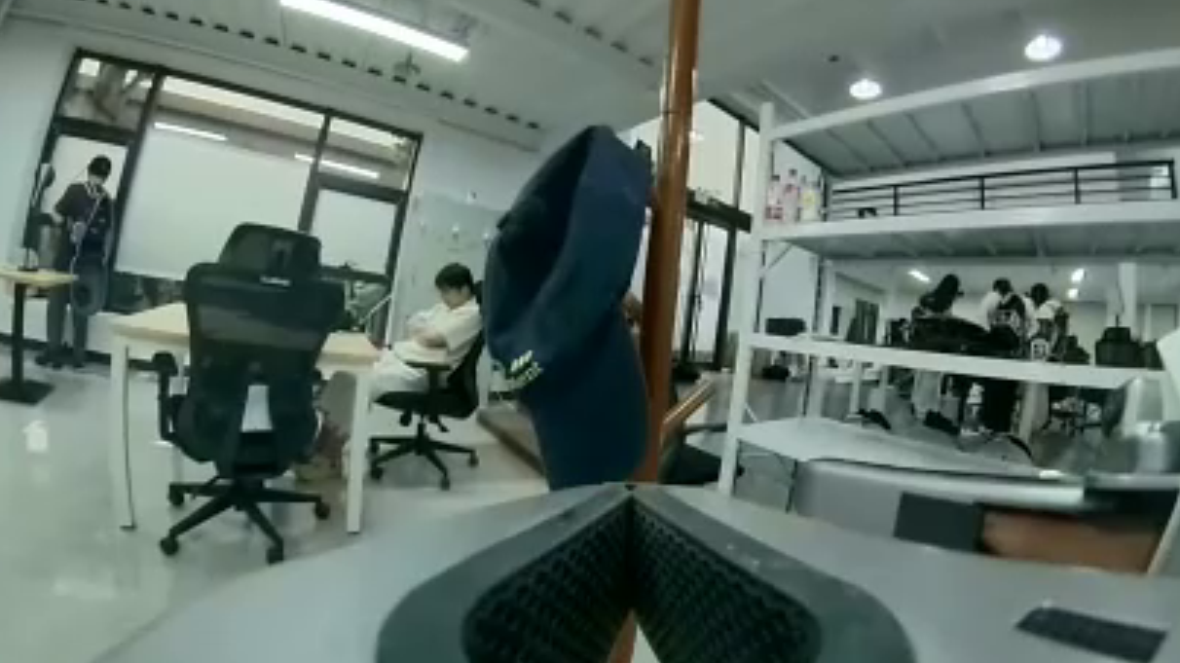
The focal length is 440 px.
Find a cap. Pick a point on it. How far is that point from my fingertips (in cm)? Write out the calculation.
Where the fingertips would meet: pixel (649, 476), depth ≈ 11.0 cm
Cap: pixel (568, 308), depth ≈ 29.1 cm
Forward = object depth - fingertip depth = 29.1 - 11.0 = 18.1 cm
Right of the fingertips ≈ -4.2 cm
Down from the fingertips ≈ -3.1 cm
Total distance = √(forward² + right² + down²) = √(18.1² + (-4.2)² + (-3.1)²) = 18.8 cm
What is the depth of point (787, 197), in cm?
163.7
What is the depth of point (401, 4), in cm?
254.3
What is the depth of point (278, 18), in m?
2.654
